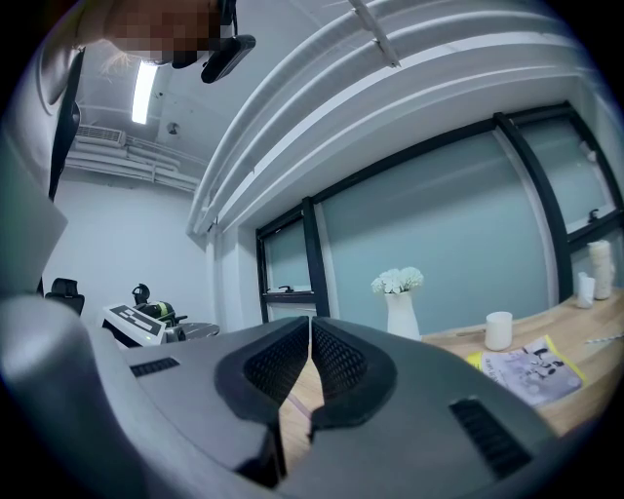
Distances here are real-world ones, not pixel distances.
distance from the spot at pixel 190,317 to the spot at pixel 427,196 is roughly 2.972 metres
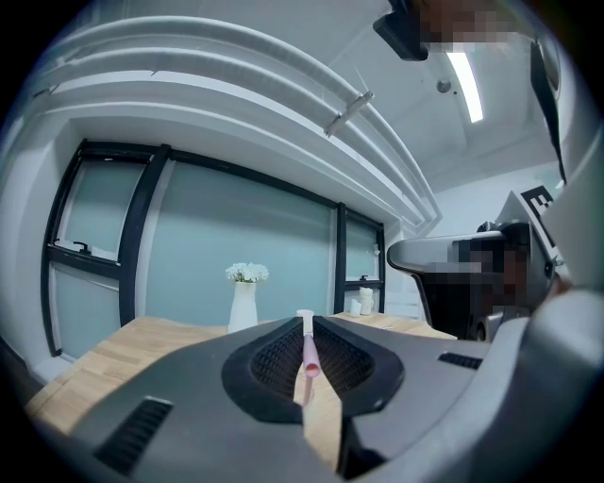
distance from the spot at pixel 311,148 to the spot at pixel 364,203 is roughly 0.799 metres
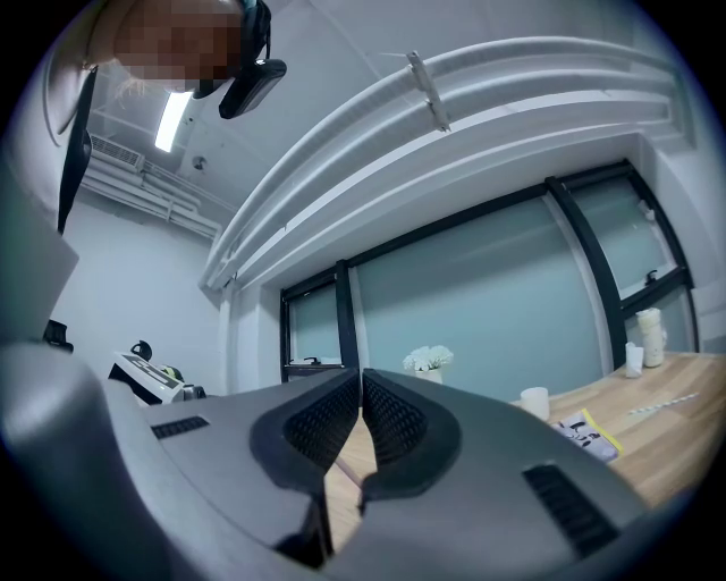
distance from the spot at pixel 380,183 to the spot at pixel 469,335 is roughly 1.057 metres
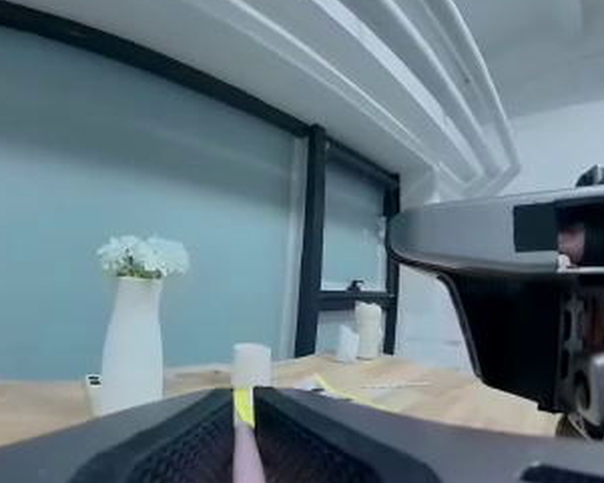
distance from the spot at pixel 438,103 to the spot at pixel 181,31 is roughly 1.376 metres
